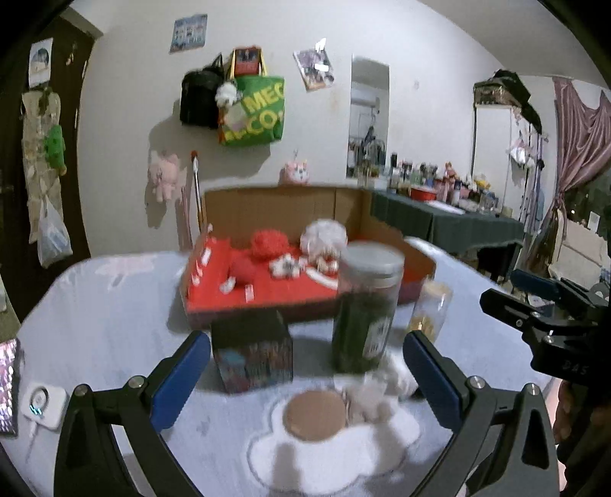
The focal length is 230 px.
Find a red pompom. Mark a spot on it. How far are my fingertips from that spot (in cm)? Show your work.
Where the fingertips would meet: pixel (305, 326), depth ≈ 13.1 cm
Red pompom: pixel (268, 244), depth ≈ 42.1 cm
Ahead = object depth − fingertip depth = 42.1 − 13.1 = 29.0 cm
Right of the fingertips ≈ -6.8 cm
Down from the fingertips ≈ -7.4 cm
Straight-line distance = √(ahead² + right² + down²) = √(29.0² + (-6.8)² + (-7.4)²) = 30.7 cm
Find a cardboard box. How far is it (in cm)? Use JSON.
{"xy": [236, 213], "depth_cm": 46.1}
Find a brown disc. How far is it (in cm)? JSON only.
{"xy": [315, 414], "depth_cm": 17.1}
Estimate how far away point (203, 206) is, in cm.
42.6
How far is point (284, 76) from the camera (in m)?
1.010
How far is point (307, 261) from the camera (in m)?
0.453
